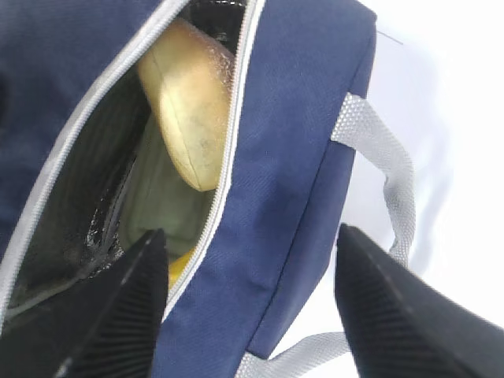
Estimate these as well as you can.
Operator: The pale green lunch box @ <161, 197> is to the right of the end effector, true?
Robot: Nope
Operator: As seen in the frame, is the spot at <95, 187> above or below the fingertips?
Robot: Above
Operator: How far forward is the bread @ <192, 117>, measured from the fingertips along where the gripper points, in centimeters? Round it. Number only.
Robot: 11
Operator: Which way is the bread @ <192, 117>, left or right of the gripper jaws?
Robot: left
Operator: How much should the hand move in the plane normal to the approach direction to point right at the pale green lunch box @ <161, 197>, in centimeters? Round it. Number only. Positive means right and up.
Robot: -6, -6
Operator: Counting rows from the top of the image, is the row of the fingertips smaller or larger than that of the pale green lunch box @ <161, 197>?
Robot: Larger
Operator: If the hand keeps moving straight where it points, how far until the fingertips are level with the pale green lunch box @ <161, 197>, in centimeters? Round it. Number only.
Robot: 16
